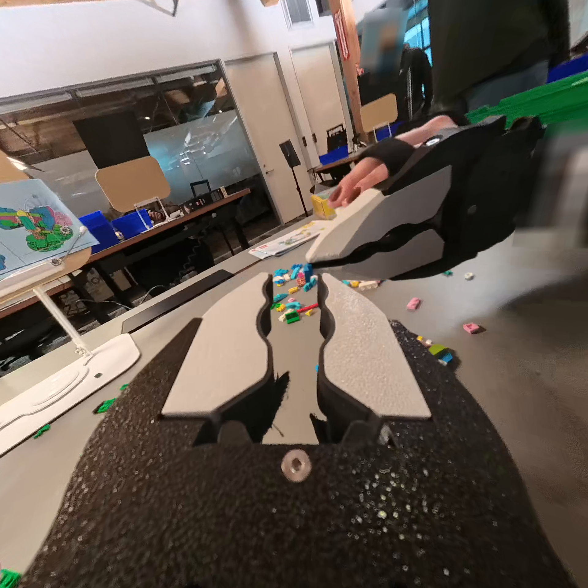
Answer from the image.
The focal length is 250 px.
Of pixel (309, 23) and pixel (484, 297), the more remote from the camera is pixel (309, 23).
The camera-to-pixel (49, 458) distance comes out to 0.255 m.
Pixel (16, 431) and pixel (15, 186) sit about 0.351 m from each other.
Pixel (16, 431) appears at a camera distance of 0.312 m.
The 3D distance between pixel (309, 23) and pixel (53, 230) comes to 5.533 m.
